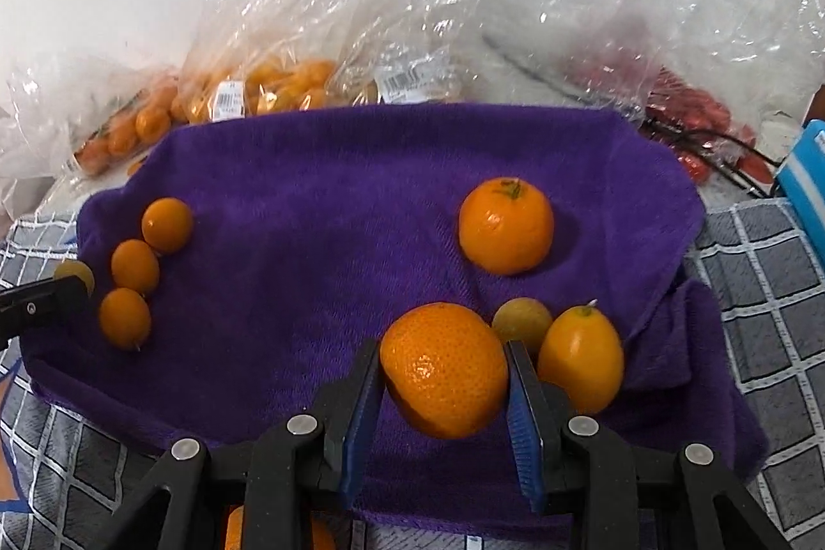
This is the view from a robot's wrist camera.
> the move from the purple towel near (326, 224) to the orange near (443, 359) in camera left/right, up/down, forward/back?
right: 64 mm / down: 42 mm / back: 112 mm
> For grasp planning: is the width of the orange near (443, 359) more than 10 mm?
yep
